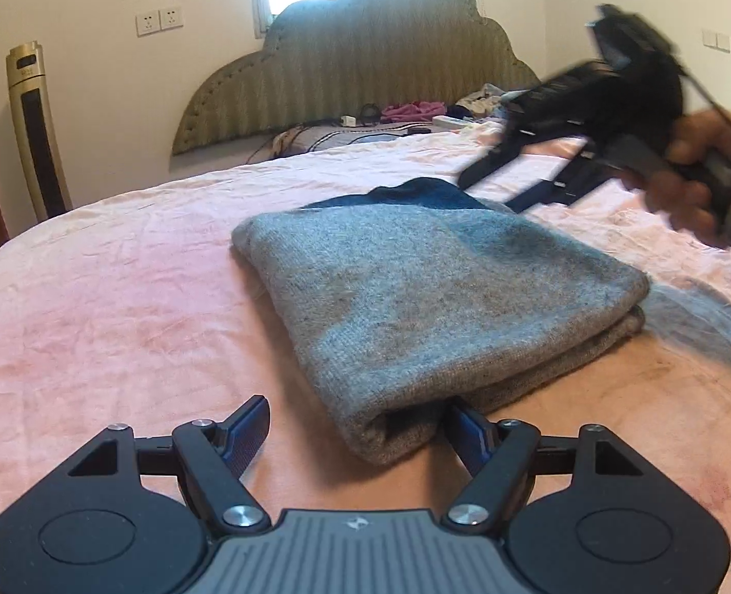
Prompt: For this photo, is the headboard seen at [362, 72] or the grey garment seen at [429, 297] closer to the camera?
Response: grey garment

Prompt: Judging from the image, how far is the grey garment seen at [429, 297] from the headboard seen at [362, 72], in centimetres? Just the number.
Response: 152.6

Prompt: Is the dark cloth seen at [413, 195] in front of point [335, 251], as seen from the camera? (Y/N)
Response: N

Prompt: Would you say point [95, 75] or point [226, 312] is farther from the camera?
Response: point [95, 75]

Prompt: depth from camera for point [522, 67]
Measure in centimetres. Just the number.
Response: 181.2

